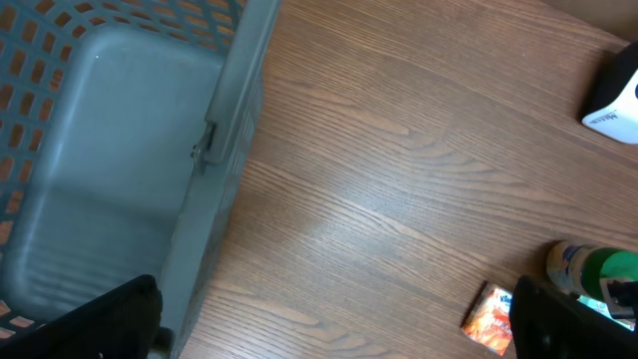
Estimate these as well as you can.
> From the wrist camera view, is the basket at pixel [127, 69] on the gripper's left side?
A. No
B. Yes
B. Yes
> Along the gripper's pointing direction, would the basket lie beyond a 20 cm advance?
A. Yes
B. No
A. Yes
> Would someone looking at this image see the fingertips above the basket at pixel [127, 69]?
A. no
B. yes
A. no
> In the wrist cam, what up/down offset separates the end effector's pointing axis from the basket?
Up by 2.0 cm.
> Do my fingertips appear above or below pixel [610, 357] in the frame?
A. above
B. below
A. above
